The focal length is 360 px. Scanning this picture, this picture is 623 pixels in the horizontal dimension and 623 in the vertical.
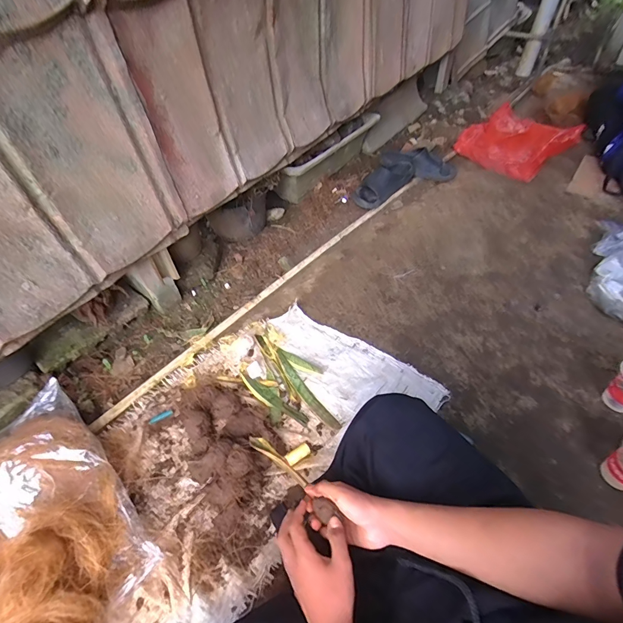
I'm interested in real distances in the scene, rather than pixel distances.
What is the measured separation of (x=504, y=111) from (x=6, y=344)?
6.661 feet

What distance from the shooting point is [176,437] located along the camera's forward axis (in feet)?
2.636

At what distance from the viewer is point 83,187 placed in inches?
25.74

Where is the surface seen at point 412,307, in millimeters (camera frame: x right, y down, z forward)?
(290, -11, 1044)

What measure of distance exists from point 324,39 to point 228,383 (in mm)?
918

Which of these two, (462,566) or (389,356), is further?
(389,356)

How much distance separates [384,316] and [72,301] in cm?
75.0

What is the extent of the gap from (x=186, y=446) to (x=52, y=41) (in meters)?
0.742

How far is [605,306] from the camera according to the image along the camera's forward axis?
102.0cm

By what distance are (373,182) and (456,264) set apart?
465 millimetres

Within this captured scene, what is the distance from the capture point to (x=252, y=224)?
1.158 m

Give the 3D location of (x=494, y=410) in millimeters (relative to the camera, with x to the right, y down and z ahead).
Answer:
(422, 228, 834)

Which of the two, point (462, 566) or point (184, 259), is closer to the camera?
point (462, 566)

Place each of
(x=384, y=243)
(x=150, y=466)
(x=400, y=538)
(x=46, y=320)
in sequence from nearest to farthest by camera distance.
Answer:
(x=400, y=538) < (x=46, y=320) < (x=150, y=466) < (x=384, y=243)

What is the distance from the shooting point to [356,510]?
1.624 feet

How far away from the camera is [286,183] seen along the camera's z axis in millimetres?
1290

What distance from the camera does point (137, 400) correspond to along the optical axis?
0.859 meters

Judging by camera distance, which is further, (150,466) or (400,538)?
(150,466)

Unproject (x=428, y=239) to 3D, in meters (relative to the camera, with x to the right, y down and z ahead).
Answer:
(0.404, -0.248, 1.255)

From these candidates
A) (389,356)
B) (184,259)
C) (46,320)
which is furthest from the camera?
(184,259)

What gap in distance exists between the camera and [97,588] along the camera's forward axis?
22.62 inches

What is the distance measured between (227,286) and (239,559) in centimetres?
70.3

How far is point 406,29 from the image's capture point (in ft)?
3.732
